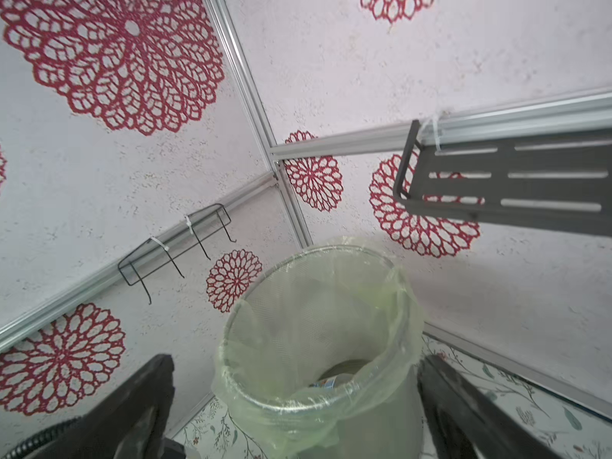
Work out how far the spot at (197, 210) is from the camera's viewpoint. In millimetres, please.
617 mm.
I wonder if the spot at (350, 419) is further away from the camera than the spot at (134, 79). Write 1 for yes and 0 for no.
0
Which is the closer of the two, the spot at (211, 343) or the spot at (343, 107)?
The spot at (343, 107).
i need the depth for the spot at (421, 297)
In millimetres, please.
607 mm.
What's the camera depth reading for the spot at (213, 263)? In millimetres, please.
671 mm.
